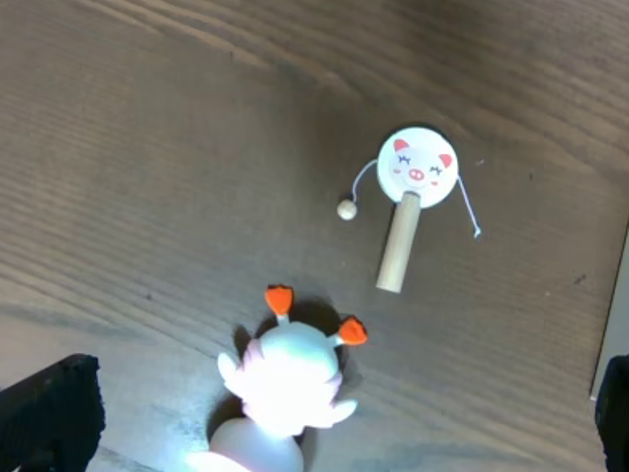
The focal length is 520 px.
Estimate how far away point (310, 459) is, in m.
0.307
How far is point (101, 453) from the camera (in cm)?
30.0
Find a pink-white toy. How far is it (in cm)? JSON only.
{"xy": [286, 376], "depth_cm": 26.8}
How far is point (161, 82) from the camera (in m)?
0.330
